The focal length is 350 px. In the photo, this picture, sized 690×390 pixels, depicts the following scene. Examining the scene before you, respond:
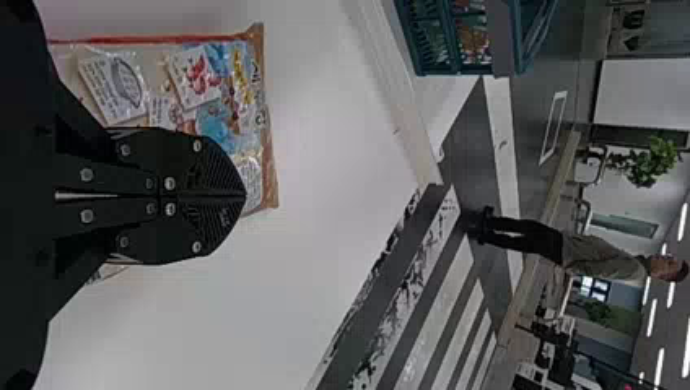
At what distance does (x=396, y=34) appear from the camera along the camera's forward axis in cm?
51.2

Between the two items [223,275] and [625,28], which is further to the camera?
[625,28]

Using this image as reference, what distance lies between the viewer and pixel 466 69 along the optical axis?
0.519 meters

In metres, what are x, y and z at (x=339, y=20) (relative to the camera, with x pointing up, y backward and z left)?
(0.204, -0.414, 0.013)

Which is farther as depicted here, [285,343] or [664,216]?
[664,216]

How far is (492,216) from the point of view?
12.484ft

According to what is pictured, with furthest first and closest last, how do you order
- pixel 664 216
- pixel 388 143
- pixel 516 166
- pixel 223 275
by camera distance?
pixel 664 216
pixel 516 166
pixel 388 143
pixel 223 275

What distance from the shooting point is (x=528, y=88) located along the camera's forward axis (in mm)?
4014

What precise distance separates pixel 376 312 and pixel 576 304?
43.172ft

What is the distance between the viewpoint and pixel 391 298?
7.708 ft

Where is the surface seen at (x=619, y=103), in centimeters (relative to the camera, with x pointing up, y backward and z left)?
(210.9, -815.4, -625.4)

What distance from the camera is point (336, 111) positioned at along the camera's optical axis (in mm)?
439

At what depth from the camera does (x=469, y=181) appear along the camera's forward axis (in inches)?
120.92

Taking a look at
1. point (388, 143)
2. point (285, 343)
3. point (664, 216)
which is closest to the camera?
point (285, 343)

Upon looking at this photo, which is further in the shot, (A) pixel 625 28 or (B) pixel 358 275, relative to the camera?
(A) pixel 625 28

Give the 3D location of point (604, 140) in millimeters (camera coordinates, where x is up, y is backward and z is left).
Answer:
(1325, -8750, -6341)

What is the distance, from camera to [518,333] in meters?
5.815

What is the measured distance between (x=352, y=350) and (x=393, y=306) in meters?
0.441

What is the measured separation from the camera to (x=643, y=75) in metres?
7.521

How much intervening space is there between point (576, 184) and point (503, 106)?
5.475 metres

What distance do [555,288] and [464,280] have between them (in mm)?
7194

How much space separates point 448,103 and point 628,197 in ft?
37.702

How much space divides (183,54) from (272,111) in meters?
0.131
